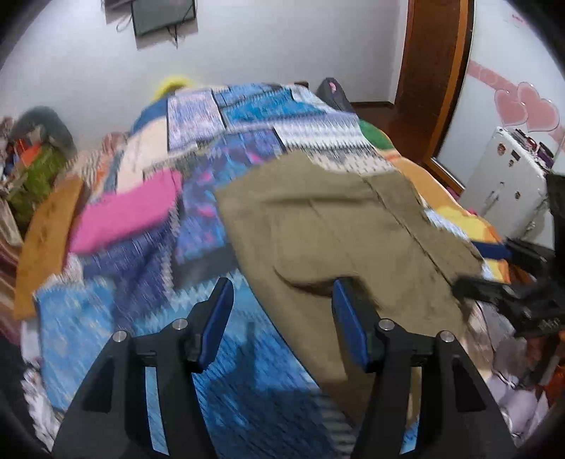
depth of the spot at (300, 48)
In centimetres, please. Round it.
124 centimetres.
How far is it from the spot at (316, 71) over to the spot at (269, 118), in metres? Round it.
1.48 metres.
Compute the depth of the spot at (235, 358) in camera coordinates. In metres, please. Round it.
0.14 metres.
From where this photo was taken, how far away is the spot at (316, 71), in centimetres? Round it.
144 centimetres.
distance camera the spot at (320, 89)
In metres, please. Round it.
1.52 metres.
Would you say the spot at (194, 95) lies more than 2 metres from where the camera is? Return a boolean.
False
